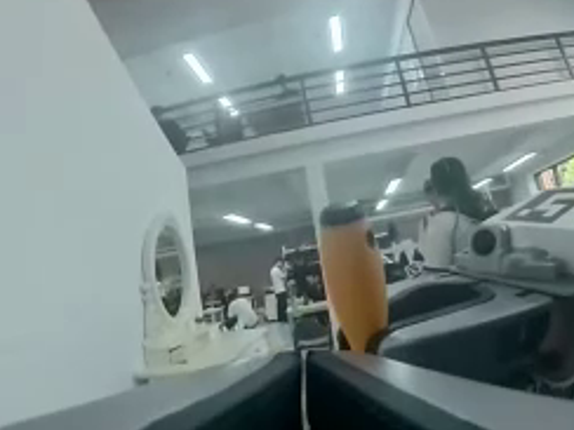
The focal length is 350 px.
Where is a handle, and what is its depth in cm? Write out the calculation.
Position in the image: (351, 280)
Edge pixels: (323, 282), (383, 273)
Size in the image = sqrt((383 - 323)^2 + (282 - 273)^2) = 61 px
Real size: about 2.7 cm
Depth = focal length * real size / size in the image = 350 * 2.7 / 61 = 15.5 cm
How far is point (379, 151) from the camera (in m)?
4.416
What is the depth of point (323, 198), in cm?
446.8
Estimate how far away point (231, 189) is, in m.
4.815
